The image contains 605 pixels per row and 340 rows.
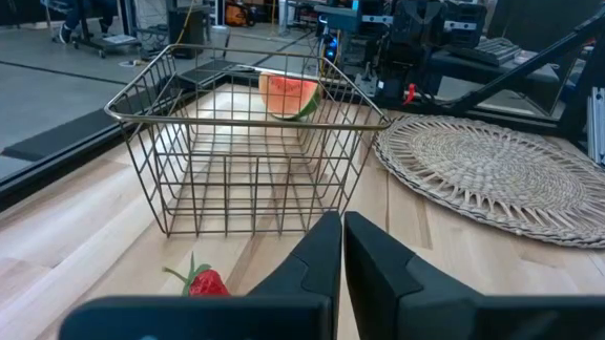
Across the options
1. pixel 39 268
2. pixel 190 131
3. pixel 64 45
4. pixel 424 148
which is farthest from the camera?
pixel 64 45

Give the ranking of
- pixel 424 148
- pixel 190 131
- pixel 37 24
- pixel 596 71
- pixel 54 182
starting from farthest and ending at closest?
pixel 37 24
pixel 596 71
pixel 424 148
pixel 190 131
pixel 54 182

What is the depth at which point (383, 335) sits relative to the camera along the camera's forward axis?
2.57 inches

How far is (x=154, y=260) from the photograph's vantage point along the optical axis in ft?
0.820

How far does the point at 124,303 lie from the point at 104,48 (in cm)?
347.3

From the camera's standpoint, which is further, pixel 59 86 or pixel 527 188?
pixel 59 86

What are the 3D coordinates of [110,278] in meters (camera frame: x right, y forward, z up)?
(-0.131, 0.234, -0.074)

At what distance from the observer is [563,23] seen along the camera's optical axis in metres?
1.228

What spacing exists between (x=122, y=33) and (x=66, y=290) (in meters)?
3.842

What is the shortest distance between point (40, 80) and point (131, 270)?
2.670 meters

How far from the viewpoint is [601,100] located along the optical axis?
584 millimetres

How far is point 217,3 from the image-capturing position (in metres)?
3.537

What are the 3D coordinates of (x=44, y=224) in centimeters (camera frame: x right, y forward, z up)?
(-20.0, 26.7, -4.2)

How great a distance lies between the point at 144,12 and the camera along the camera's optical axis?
3.297 meters

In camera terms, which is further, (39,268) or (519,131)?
(519,131)

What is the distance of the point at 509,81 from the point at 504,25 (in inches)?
40.41

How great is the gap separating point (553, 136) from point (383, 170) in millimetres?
457

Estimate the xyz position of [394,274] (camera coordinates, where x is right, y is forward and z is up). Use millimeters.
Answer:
(18, 65, -20)

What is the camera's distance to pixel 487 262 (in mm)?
295

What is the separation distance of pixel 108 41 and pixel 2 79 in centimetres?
104.5

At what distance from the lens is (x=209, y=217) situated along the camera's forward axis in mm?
293

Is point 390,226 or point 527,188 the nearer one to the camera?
point 390,226

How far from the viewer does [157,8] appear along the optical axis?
3.307 metres
